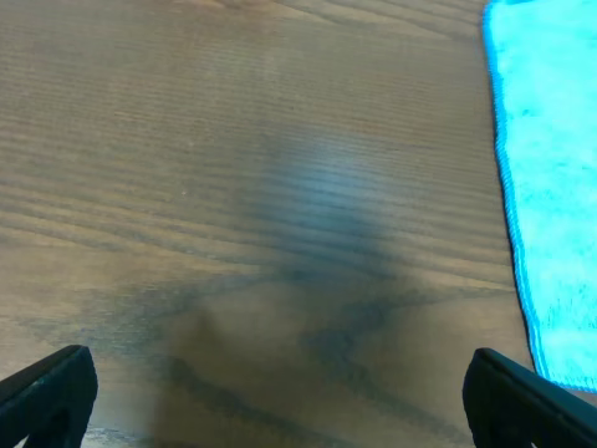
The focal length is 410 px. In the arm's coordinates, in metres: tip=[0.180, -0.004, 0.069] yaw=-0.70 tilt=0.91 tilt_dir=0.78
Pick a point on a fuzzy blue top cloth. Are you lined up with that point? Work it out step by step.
Fuzzy blue top cloth: pixel (578, 51)
Where the gripper would land if it went straight down: (251, 390)
Offset right in the picture ≈ 0.230 m
Offset up in the picture ≈ 0.229 m
Picture right, in the arm's axes = (cos(yaw), sin(yaw)) = (cos(-0.70), sin(-0.70)) = (0.765, -0.644)
Picture up, in the arm's axes = (-sin(yaw), cos(yaw)) = (0.644, 0.765)
Move = offset right · picture right + offset up · picture up = 0.230 · (0.765, -0.644) + 0.229 · (0.644, 0.765) = (0.323, 0.027) m
Target = tip + move = (0.180, -0.004) + (0.323, 0.027) = (0.503, 0.023) m
Distance to move = √(0.323² + 0.027²) = 0.324 m
Lined up (within 0.02 m)? 0.324 ≥ 0.02, so no
